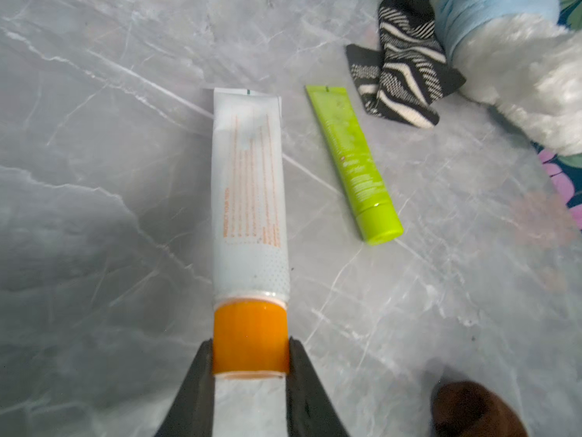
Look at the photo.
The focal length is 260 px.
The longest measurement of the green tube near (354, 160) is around 15.1cm.
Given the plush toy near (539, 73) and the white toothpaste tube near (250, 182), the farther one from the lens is the plush toy.
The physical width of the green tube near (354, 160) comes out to 3.3cm.
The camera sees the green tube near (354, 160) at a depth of 21.6cm.
